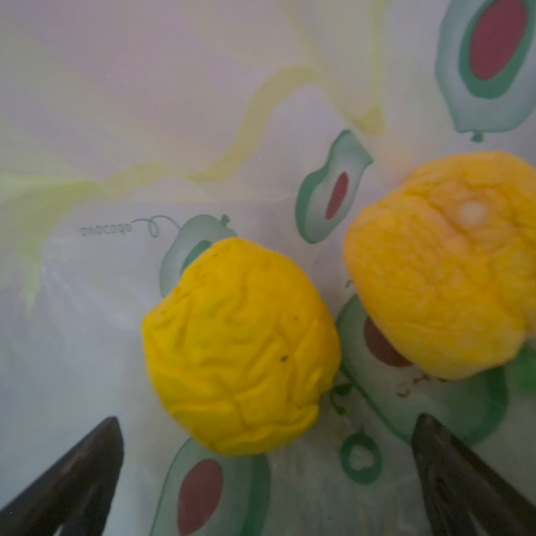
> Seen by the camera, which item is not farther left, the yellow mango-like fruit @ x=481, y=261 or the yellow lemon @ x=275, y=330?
the yellow mango-like fruit
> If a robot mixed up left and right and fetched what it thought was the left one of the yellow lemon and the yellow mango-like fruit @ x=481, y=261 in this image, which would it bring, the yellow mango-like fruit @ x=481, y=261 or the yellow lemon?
the yellow mango-like fruit
